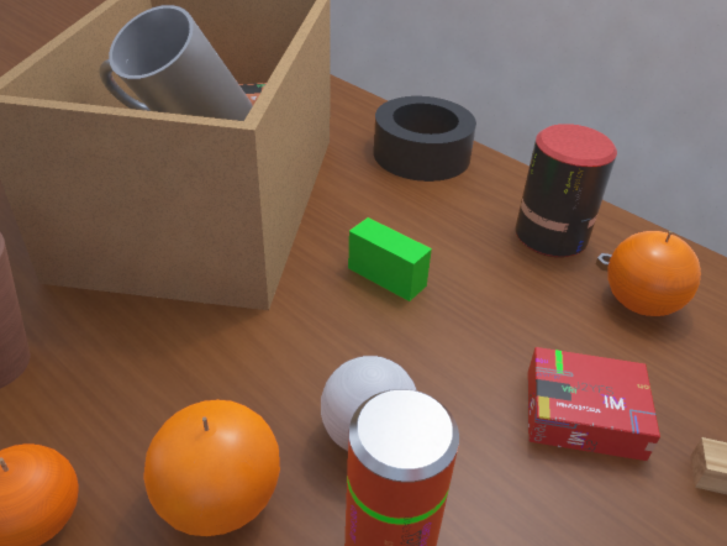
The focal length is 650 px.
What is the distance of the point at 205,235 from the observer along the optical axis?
51.6 cm

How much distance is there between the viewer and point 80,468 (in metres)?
0.44

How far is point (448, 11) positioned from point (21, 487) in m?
0.86

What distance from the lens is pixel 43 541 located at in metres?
0.38

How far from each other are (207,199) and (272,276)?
94 millimetres

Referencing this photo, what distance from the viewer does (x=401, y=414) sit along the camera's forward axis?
0.31m

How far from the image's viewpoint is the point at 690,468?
17.74 inches

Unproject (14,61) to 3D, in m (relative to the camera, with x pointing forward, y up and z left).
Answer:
(0.918, 0.291, 0.479)

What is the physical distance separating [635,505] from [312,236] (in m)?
0.37

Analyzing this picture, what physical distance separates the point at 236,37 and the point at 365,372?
0.45m

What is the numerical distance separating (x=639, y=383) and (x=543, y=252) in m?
0.19

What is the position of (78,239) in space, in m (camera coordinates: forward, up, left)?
(0.536, 0.027, 0.229)

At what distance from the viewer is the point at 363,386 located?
16.37 inches

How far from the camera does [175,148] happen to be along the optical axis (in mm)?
468

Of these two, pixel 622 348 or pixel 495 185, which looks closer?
pixel 622 348

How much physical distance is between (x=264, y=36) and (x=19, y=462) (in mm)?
495

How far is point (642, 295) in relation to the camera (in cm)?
53.6

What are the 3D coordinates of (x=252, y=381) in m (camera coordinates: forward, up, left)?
(0.500, -0.082, 0.084)

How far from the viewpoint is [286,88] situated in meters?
0.53
